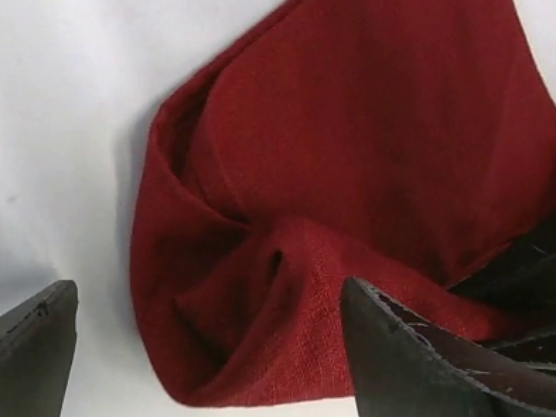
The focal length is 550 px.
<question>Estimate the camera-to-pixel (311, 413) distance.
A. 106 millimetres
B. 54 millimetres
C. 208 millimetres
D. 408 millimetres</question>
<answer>C</answer>
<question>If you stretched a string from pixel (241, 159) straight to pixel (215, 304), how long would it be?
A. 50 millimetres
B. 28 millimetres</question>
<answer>A</answer>
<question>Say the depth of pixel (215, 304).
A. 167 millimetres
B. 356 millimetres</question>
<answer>A</answer>
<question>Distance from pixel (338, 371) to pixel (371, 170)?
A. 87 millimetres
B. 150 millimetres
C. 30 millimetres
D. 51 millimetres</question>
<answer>A</answer>
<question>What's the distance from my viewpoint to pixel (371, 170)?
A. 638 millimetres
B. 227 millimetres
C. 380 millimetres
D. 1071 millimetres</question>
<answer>B</answer>
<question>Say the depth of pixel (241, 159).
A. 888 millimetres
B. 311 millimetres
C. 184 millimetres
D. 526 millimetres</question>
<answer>C</answer>
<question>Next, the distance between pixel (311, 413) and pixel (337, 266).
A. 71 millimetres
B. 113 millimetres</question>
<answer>A</answer>
